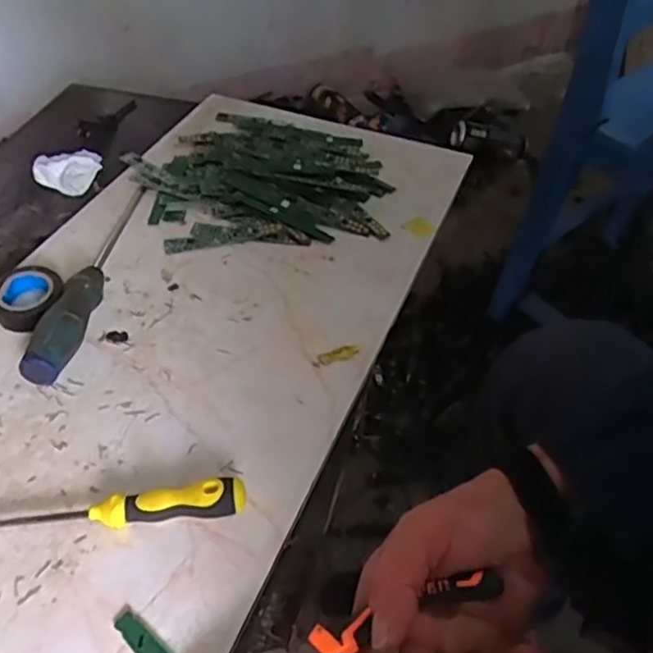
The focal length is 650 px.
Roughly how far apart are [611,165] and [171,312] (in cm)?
48.6

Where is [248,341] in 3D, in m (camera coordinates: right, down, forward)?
(-0.057, 0.011, 0.474)

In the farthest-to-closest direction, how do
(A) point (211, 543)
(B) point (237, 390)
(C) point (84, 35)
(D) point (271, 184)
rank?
1. (C) point (84, 35)
2. (D) point (271, 184)
3. (B) point (237, 390)
4. (A) point (211, 543)

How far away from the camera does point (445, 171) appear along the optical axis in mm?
612

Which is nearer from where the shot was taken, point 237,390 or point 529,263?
point 237,390

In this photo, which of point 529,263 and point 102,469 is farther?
point 529,263

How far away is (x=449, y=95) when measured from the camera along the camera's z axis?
125.4 centimetres

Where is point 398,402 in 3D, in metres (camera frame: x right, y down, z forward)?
(0.105, 0.111, 0.949)

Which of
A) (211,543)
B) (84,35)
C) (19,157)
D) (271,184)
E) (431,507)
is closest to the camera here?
(431,507)

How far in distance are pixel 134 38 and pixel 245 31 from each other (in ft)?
0.71

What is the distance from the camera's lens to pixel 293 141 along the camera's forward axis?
2.076 ft

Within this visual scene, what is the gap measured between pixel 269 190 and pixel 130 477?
28.7 cm

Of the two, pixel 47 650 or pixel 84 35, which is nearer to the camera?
pixel 47 650

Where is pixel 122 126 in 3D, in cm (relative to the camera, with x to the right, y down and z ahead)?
(-20.8, -20.4, 66.4)

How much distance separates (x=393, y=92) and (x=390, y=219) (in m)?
0.85

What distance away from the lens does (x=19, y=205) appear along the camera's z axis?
1.948 feet

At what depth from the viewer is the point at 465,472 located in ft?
2.81

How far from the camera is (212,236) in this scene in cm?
55.3

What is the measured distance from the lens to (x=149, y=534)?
369mm

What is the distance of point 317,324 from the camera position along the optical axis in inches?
19.31

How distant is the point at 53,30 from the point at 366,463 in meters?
0.97

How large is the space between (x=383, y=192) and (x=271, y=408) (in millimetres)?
258

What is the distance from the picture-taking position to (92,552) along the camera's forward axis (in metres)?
0.36
